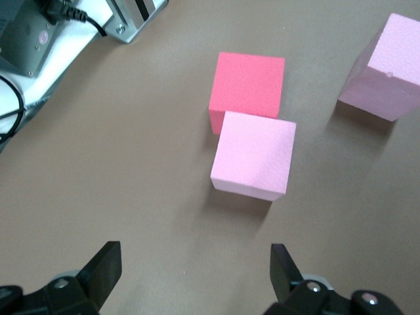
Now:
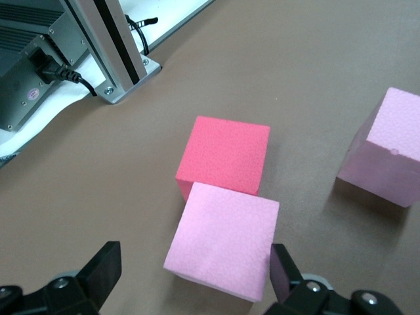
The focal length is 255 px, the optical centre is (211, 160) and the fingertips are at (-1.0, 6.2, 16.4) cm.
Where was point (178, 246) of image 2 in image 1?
[220, 161]
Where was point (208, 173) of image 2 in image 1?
[235, 103]
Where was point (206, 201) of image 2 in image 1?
[237, 126]
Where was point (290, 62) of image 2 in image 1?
out of view
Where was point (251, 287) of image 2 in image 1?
[277, 185]
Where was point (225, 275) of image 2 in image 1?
[257, 178]
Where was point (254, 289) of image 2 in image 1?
[280, 186]
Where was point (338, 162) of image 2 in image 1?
[340, 86]
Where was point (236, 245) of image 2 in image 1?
[264, 157]
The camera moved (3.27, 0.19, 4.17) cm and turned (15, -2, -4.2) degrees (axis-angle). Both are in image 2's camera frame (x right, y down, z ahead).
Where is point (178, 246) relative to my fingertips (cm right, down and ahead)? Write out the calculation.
In image 1: (220, 161)
Lens distortion: small
With the camera's turn undone = (220, 161) rotated by (-15, 2, 4.2) degrees = (227, 230)
Disparity in x = 227 - 178 = 49 px
Pixels from centre = 227 - 211 = 16 px
Depth = (focal length * move right - pixels from centre * move ahead) / disparity = (255 * 3.27 - 16 * 4.17) / 49 = (833.85 - 66.72) / 49 = 767.13 / 49 = 15.7 cm
Right of the camera = (x - centre x) * depth / focal length = (178 - 211) * 15.7 / 255 = -2.0 cm
Down from the camera = (y - centre y) * depth / focal length = (246 - 160) * 15.7 / 255 = 5.3 cm
From the fingertips = (right, down, depth) - fingertips = (-2.0, 5.3, 15.7) - (-1.0, 6.2, 16.4) = (-1.0, -0.9, -0.7) cm
Is that point where the fingertips would close? yes
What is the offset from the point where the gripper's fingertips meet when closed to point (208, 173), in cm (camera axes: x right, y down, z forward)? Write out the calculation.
In image 1: (235, 103)
Lens distortion: small
With the camera's turn undone = (235, 103) rotated by (-15, 2, 4.2) degrees = (245, 173)
Disparity in x = 245 - 208 = 37 px
Pixels from centre = 245 - 211 = 34 px
Depth = (focal length * move right - pixels from centre * move ahead) / disparity = (255 * 3.27 - 34 * 4.17) / 37 = (833.85 - 141.78) / 37 = 692.07 / 37 = 18.7 cm
Right of the camera = (x - centre x) * depth / focal length = (208 - 211) * 18.7 / 255 = -0.2 cm
Down from the camera = (y - centre y) * depth / focal length = (173 - 160) * 18.7 / 255 = 1.0 cm
From the fingertips = (right, down, depth) - fingertips = (-0.2, 1.0, 18.7) - (-1.0, 6.2, 16.4) = (0.8, -5.2, 2.3) cm
Is that point where the fingertips would close? no
